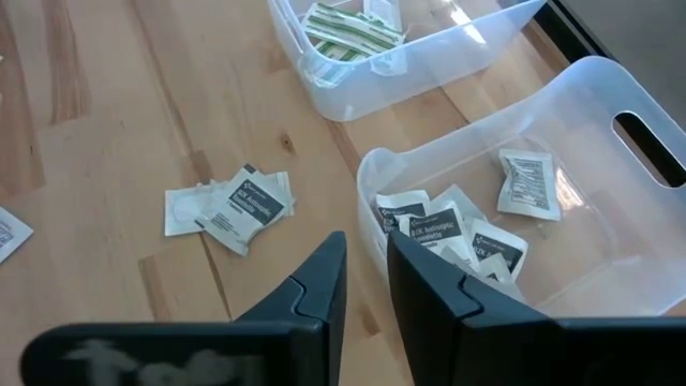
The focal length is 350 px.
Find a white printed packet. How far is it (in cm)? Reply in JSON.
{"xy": [494, 241], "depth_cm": 23.9}
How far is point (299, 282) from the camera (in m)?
0.072
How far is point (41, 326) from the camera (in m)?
0.217
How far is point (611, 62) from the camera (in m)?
0.222
